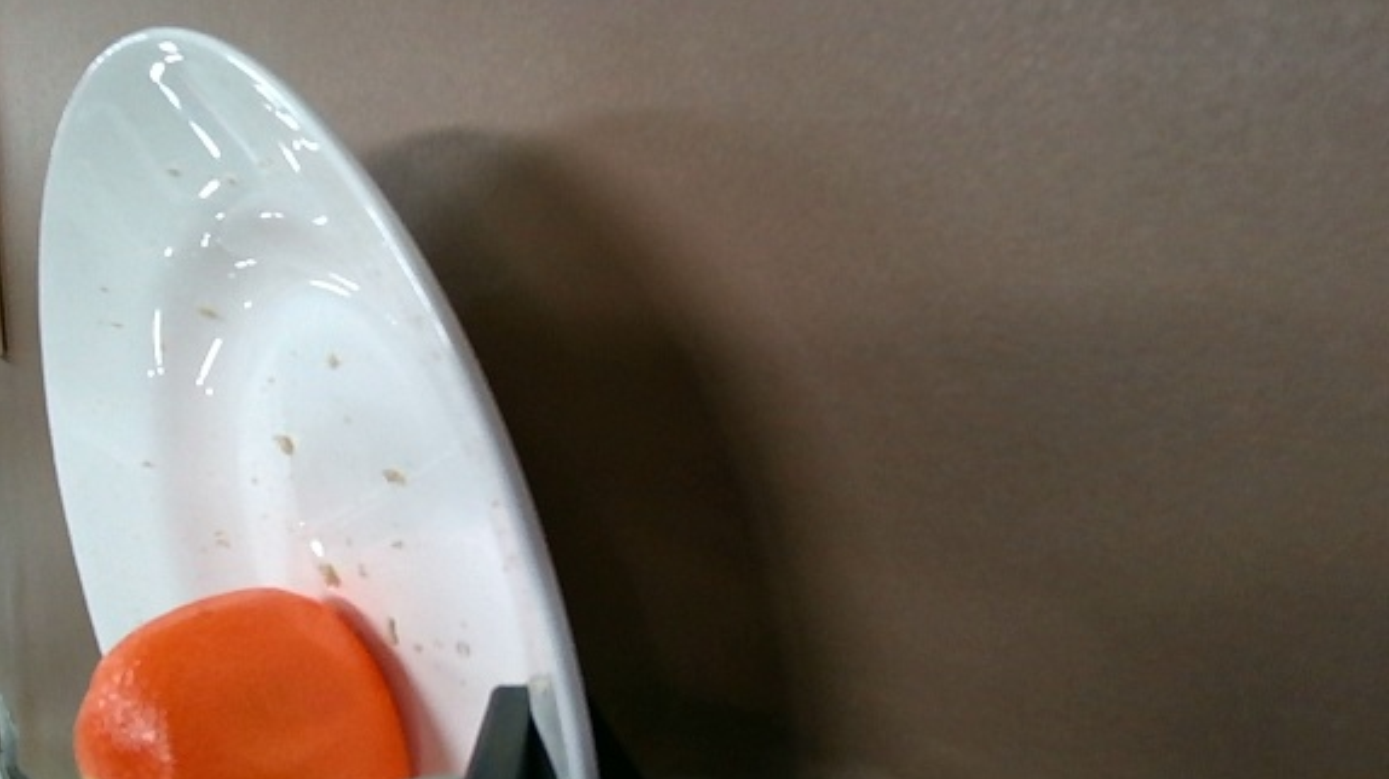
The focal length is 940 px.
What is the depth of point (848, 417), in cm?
12.8
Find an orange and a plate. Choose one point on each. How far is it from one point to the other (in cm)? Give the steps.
Orange: at (238, 731), depth ≈ 18.3 cm
Plate: at (252, 381), depth ≈ 23.0 cm
Gap in the image plane ≈ 7.2 cm
Depth gap = 23.0 − 18.3 = 4.7 cm
Total distance = √(gap in the image plane² + depth gap²) = √(7.2² + 4.7²) = 8.6 cm
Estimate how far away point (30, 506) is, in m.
0.55
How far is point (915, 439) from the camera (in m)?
0.12
